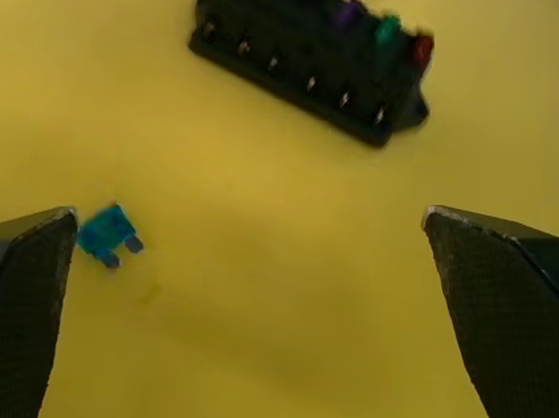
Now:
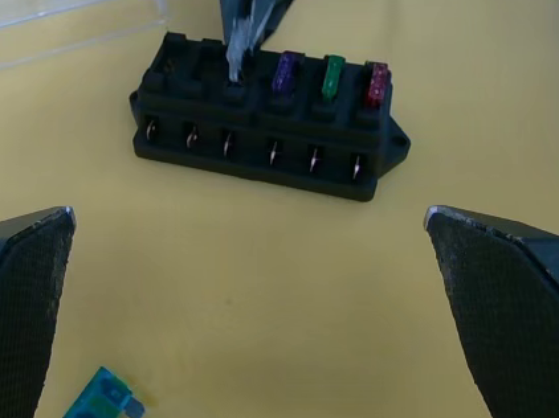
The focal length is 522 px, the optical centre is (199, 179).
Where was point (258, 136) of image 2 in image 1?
[304, 62]
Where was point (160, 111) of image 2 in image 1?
[225, 13]
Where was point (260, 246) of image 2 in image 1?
[276, 155]
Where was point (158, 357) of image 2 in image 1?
[164, 213]
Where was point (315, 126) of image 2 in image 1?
[358, 66]
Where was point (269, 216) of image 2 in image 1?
[290, 134]
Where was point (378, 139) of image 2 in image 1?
[405, 97]
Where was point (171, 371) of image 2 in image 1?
[173, 226]
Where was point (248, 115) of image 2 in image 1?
[302, 39]
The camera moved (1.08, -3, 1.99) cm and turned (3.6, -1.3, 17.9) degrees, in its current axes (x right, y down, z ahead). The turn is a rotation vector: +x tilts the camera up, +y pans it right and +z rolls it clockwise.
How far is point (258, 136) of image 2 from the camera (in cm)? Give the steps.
In image 1: (304, 62)
Lens distortion: small
With the camera's turn undone = (304, 62) rotated by (-3.6, 1.3, -17.9) degrees = (279, 67)
Parallax in y = 67 - 136 = -69 px
Pixels from centre = 67 - 179 = -112 px
Depth = (focal length * move down - pixels from centre * move ahead) / parallax = (522 * (-3) - (-112) * 1.99) / (-69) = (-1566 - (-222.88)) / (-69) = -1343.12 / (-69) = 19.5 cm
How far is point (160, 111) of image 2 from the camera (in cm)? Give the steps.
In image 1: (225, 13)
Lens distortion: small
With the camera's turn undone = (225, 13) rotated by (-3.6, 1.3, -17.9) degrees = (190, 46)
Parallax in y = 46 - 111 = -65 px
Pixels from centre = 46 - 179 = -133 px
Depth = (focal length * move down - pixels from centre * move ahead) / parallax = (522 * (-3) - (-133) * 1.99) / (-65) = (-1566 - (-264.67)) / (-65) = -1301.33 / (-65) = 20.0 cm
